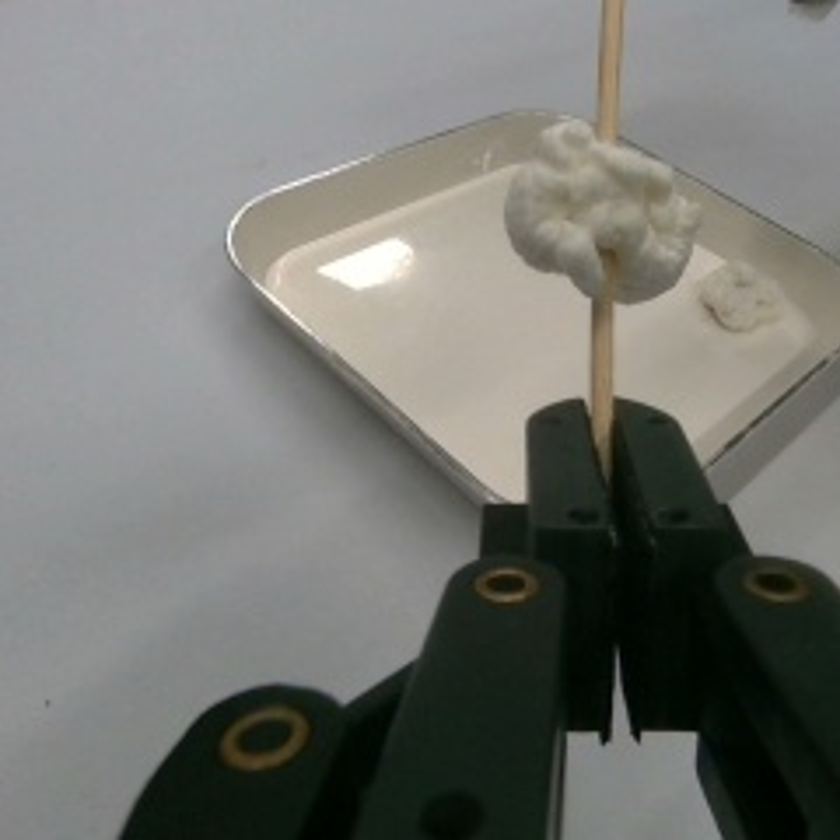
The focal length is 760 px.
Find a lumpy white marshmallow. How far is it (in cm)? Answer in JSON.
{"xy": [593, 201], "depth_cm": 10.3}
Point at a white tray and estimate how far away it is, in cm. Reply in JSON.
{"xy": [372, 250], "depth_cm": 23.7}
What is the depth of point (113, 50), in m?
0.313
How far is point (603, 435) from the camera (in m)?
0.100
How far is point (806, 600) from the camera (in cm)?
6.7
